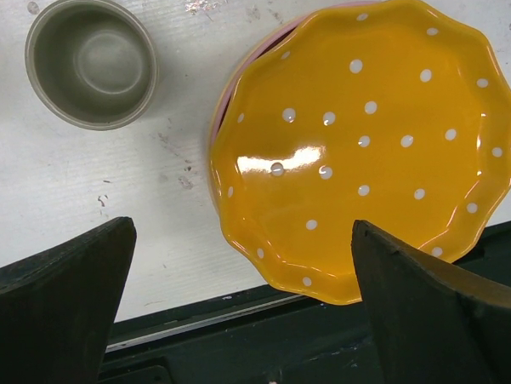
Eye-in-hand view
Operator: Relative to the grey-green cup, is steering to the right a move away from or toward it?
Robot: away from
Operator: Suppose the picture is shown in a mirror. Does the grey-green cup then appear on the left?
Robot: no
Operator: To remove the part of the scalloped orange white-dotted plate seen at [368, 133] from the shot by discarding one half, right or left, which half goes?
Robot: right
